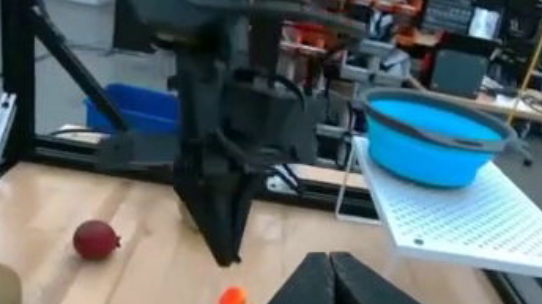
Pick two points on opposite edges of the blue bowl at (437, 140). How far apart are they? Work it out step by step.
Actual span ≈ 15.0 cm
Edges: (367, 119), (490, 160)
Span in the image = √((490 - 367)² + (160 - 119)²) = 130 px
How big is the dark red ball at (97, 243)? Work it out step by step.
Actual span ≈ 4.9 cm
Edges: (79, 225), (110, 255)
Span in the image = √((110 - 79)² + (255 - 225)²) = 43 px
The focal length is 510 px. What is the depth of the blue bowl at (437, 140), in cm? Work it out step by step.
Depth = focal length × actual span / span in the image = 510 × 15.0 / 130 = 58.8 cm
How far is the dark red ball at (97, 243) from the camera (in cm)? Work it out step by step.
Depth = focal length × actual span / span in the image = 510 × 4.9 / 43 = 58.1 cm
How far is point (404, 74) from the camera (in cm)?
231.4
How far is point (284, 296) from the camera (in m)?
0.082
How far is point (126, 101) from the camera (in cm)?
254.2
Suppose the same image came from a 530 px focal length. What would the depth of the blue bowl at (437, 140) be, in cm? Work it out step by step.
Depth = focal length × actual span / span in the image = 530 × 15.0 / 130 = 61.2 cm
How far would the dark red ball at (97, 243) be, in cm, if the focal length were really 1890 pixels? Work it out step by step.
Depth = focal length × actual span / span in the image = 1890 × 4.9 / 43 = 215.4 cm
